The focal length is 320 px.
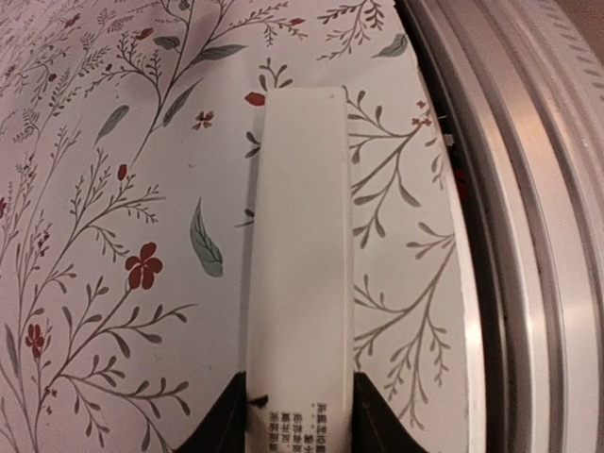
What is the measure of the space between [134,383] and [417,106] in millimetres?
164

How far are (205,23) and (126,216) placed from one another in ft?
0.410

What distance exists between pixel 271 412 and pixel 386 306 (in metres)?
0.053

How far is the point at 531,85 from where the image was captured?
0.130 metres

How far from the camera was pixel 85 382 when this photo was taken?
0.335 feet

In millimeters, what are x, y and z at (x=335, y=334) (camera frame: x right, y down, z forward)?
(9, 29, 80)

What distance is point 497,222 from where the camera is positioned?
113 millimetres

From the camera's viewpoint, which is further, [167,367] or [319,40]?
[319,40]

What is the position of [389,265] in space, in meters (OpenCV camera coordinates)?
(0.031, 0.015, 0.109)

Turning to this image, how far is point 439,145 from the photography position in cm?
12.3

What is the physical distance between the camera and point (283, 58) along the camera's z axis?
146 millimetres

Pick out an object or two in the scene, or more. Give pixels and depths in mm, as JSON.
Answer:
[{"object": "remote", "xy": [302, 245], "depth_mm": 88}, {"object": "ribbed metal rail", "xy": [528, 235], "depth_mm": 107}]

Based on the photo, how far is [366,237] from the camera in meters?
0.113

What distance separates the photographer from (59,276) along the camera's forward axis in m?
0.118

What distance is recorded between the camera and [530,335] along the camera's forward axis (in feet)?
0.310

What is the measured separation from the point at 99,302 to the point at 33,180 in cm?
9.2

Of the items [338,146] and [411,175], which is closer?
[338,146]
